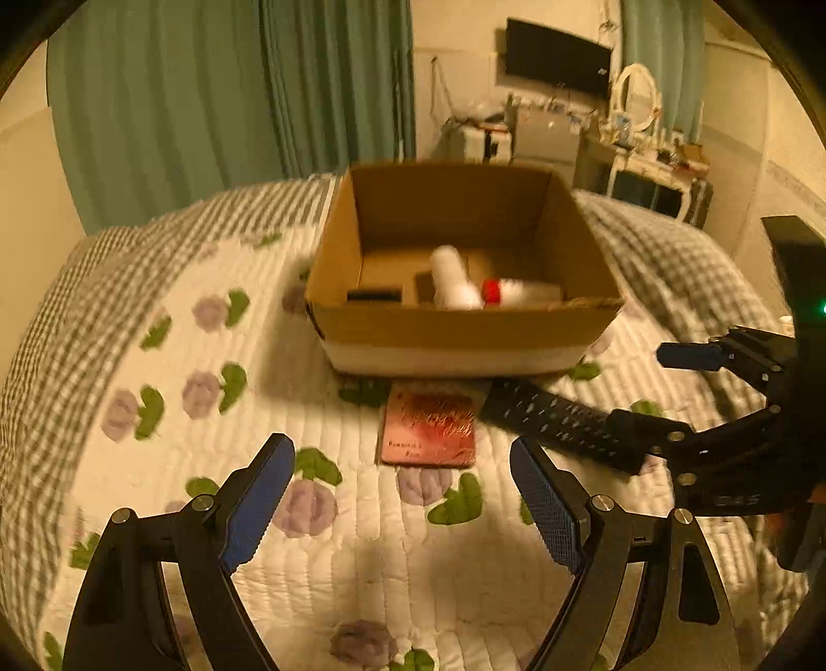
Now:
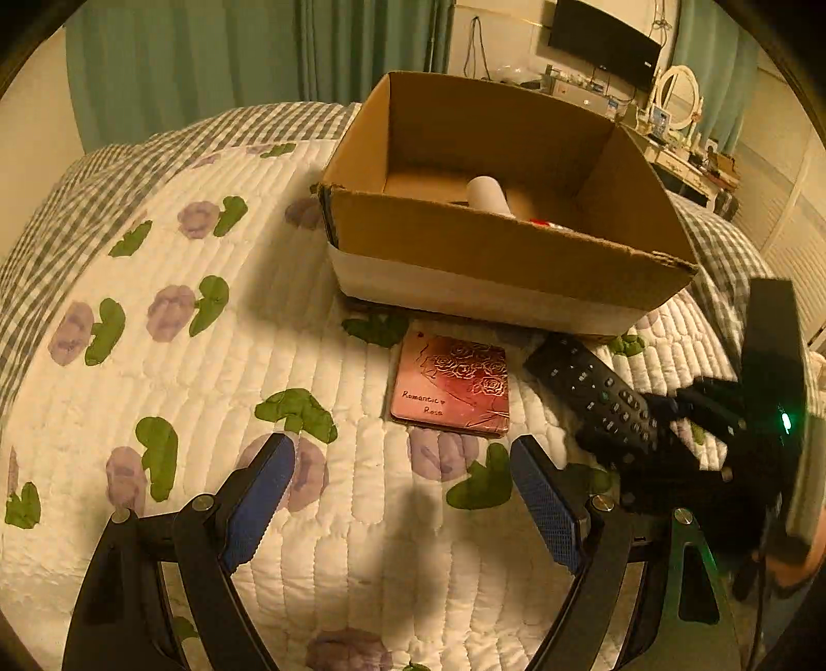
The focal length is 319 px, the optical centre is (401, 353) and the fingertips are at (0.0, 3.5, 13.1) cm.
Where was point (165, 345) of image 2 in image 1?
[201, 421]
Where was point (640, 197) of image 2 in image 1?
[578, 243]
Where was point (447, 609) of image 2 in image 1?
[437, 603]
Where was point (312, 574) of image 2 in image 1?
[330, 580]
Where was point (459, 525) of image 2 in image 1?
[441, 537]
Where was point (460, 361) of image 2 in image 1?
[433, 412]
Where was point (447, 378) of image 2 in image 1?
[423, 427]
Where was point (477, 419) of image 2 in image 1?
[448, 456]
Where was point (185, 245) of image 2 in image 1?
[203, 337]
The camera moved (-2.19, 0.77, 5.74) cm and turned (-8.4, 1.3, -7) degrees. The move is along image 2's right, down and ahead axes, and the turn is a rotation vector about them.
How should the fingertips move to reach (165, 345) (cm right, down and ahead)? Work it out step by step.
In image 1: (201, 421)
Lens distortion: too large to triangulate
Estimated depth ≈ 16.8 cm
Right of the camera ≈ -15.5 cm
Down from the camera ≈ -0.6 cm
Offset = (right, down, depth) − fingertips = (-15.5, -0.6, 16.8) − (0.0, 3.5, 13.1) = (-15.5, -4.1, 3.7) cm
If I closed now, would that point be between the fingertips? no
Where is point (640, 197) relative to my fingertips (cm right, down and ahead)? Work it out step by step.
In image 1: (578, 243)
Lens distortion: too large to triangulate
Estimated depth ≈ 17.7 cm
Right of the camera ≈ 19.2 cm
Down from the camera ≈ -12.5 cm
Offset = (right, down, depth) − fingertips = (19.2, -12.5, 17.7) − (0.0, 3.5, 13.1) = (19.2, -16.0, 4.6) cm
If I closed now, would that point be between the fingertips? no
